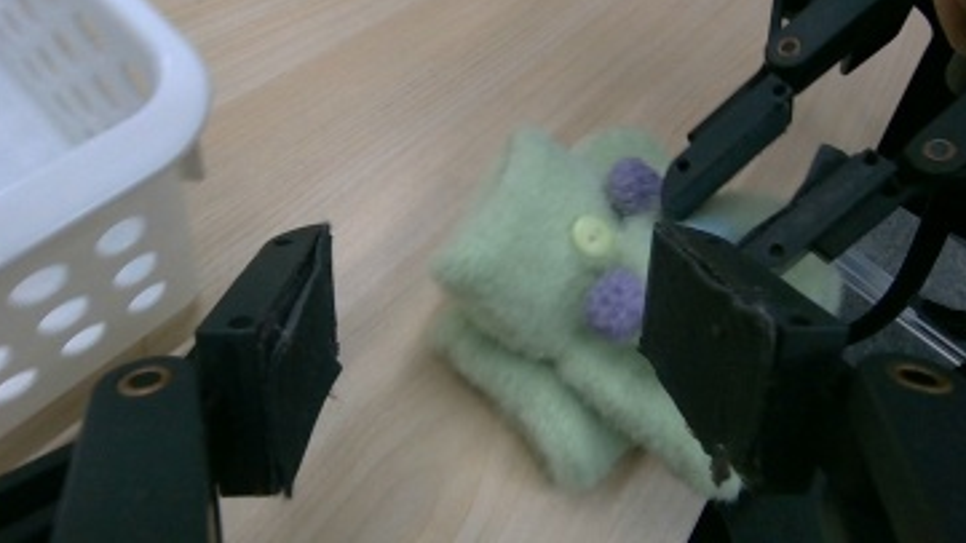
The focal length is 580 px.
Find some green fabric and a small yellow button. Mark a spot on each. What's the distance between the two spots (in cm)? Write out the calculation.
Green fabric: pixel (565, 381), depth ≈ 15.0 cm
Small yellow button: pixel (595, 236), depth ≈ 14.6 cm
Offset in the image plane ≈ 3.8 cm
Depth offset = 15.0 − 14.6 = 0.4 cm
Distance = √(offset in the image plane² + depth offset²) = √(3.8² + 0.4²) = 3.8 cm
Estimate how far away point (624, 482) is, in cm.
15.9
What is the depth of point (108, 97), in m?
0.121
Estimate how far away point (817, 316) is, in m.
0.066
